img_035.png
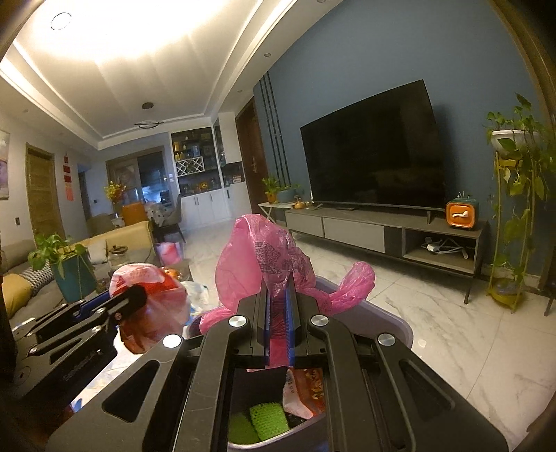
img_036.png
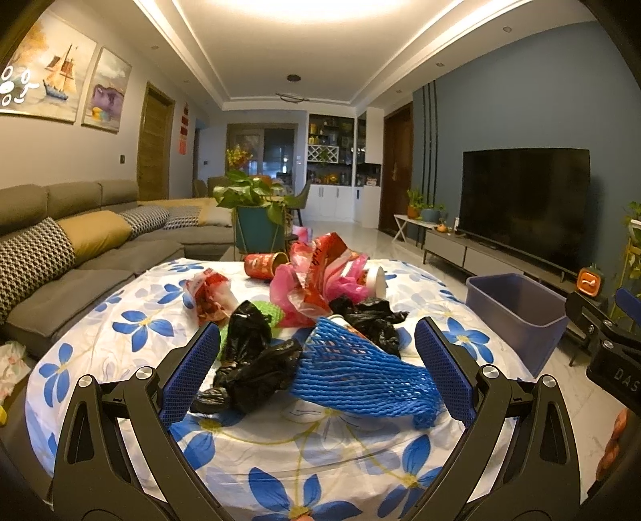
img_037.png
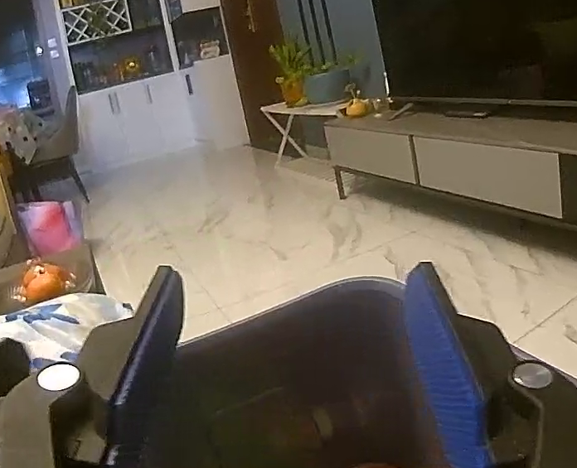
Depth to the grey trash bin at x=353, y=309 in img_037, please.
0.34 m
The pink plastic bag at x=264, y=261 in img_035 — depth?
0.12 m
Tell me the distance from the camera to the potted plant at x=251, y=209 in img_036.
0.72 m
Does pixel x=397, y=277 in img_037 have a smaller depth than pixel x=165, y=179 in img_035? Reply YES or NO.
YES
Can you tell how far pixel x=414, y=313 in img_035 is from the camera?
0.85 m
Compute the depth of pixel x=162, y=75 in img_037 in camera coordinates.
4.62 m
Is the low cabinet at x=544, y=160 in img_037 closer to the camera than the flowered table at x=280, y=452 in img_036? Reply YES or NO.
NO
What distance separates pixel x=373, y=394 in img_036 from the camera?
0.19 m
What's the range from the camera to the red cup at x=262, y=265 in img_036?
0.49 m
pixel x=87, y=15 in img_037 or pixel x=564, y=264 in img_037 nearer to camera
pixel x=564, y=264 in img_037
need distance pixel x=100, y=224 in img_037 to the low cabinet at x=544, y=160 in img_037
2.48 m
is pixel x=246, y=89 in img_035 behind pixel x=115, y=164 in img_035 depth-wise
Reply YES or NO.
NO
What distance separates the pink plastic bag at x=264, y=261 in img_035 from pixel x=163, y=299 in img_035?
0.10 m
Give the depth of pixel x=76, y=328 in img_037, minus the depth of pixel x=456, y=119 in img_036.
-1.66 m
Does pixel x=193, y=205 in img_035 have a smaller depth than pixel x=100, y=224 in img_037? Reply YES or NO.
NO
